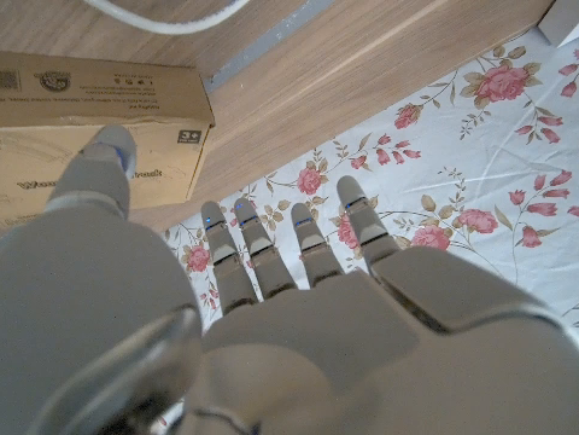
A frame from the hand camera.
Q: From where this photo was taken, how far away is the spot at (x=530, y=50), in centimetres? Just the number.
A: 44.9
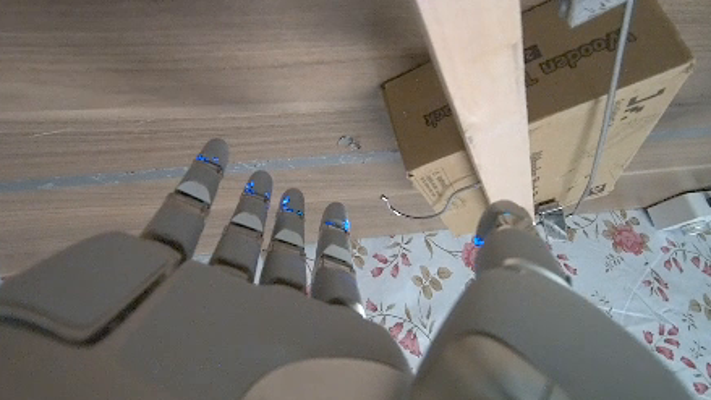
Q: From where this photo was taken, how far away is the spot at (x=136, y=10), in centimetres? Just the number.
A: 16.2
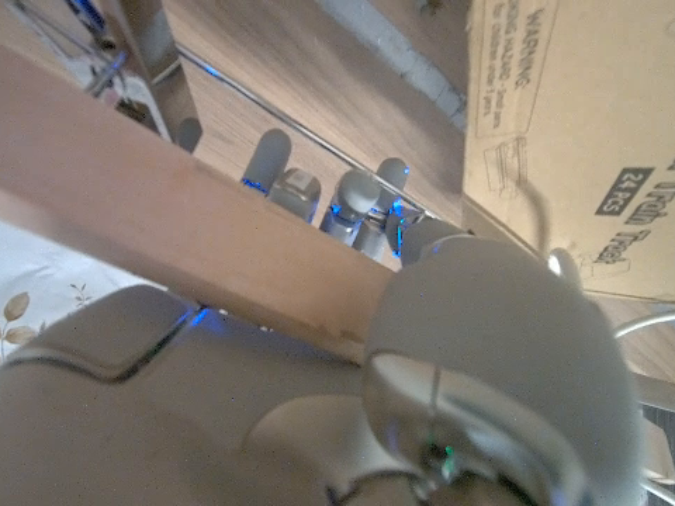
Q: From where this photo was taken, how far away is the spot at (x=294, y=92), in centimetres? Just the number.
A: 22.8
